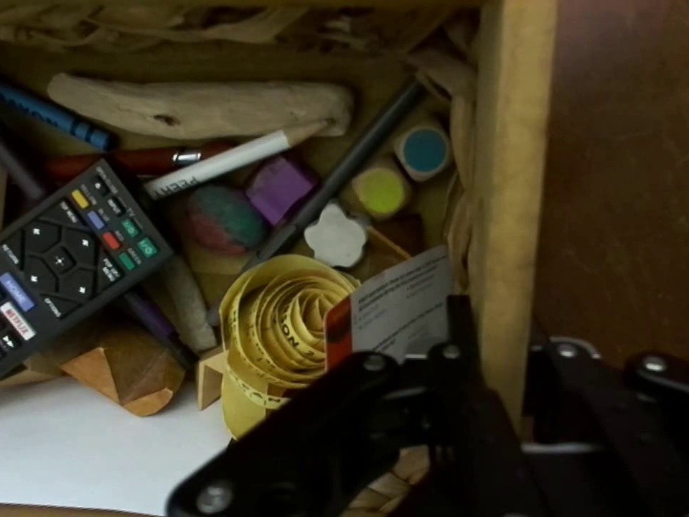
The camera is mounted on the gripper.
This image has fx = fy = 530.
> If I'm looking through this camera, how far away is the spot at pixel (x=25, y=80) in inches? Roughly is fine.
9 inches.
> Which is at less depth: the spot at pixel (x=489, y=350) or the spot at pixel (x=0, y=406)?
The spot at pixel (x=489, y=350).
> i need the depth for the spot at pixel (x=499, y=155)
Use inches. Roughly is fine.
4 inches.
> Please report the distance between the lens and the spot at pixel (x=38, y=250). Use inches. Roughly is fine.
8 inches.
> Check whether the distance from the camera to the spot at pixel (x=140, y=266) is below 18 inches. Reply YES or NO.
YES.
> How far does the spot at pixel (x=250, y=391) lie from the point of view of this shot in inches? Roughly is fine.
8 inches.
